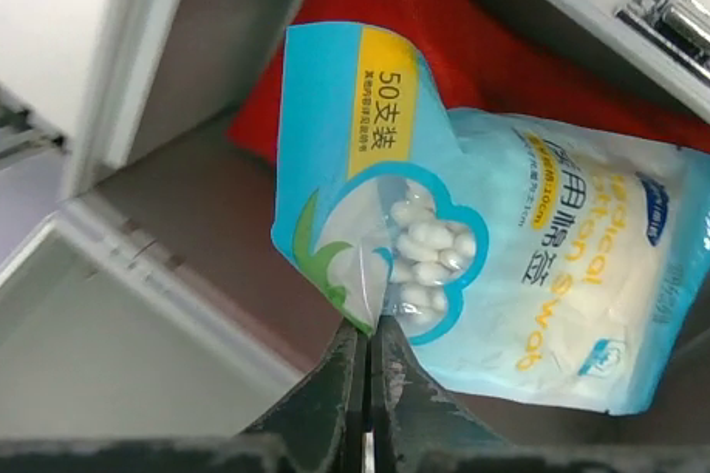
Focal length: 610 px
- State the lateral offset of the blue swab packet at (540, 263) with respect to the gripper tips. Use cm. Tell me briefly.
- Around 4.4 cm right.
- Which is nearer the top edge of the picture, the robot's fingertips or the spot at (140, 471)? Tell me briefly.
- The robot's fingertips are closer to the top edge than the spot at (140, 471).
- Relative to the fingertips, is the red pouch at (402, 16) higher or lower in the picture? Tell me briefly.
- In the picture, the red pouch at (402, 16) appears higher than the fingertips.
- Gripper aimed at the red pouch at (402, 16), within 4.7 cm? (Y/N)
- Y
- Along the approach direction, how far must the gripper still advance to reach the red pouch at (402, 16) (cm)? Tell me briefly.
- Around 9.4 cm forward.
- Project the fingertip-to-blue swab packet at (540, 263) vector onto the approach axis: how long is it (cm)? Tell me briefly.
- I'd say 1.4 cm.
